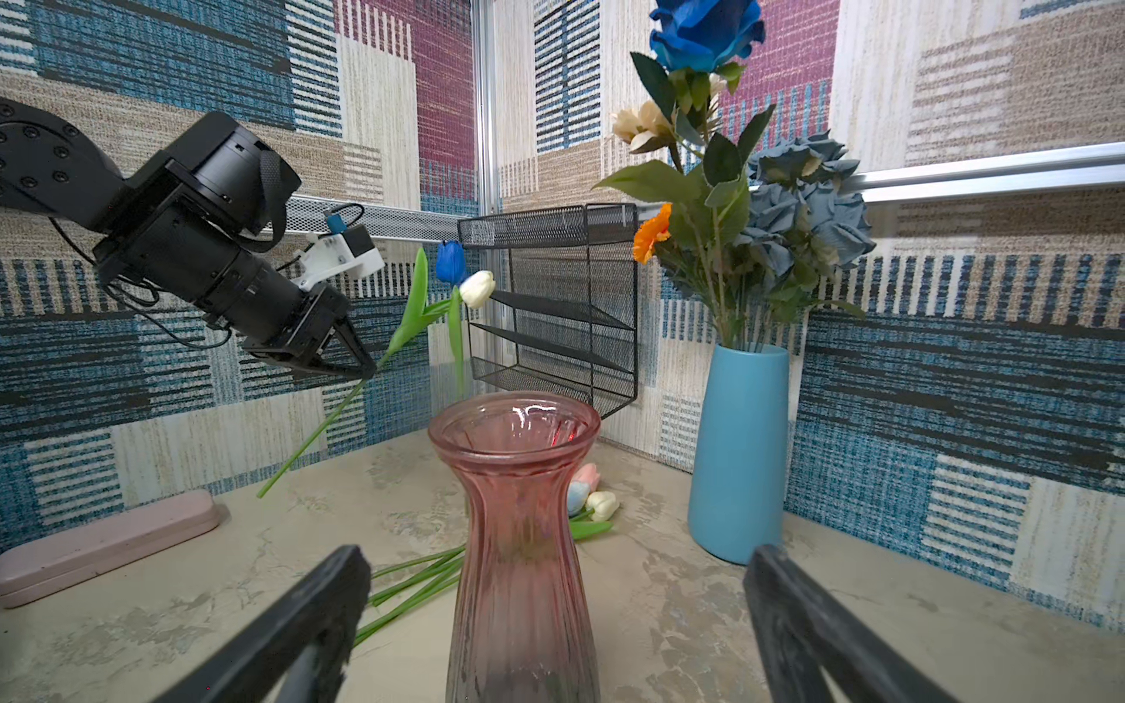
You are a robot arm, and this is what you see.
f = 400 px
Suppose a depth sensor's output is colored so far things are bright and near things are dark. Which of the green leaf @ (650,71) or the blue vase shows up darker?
The green leaf

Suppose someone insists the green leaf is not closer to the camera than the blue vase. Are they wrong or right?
Wrong

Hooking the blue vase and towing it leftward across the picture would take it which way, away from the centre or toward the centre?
Toward the centre

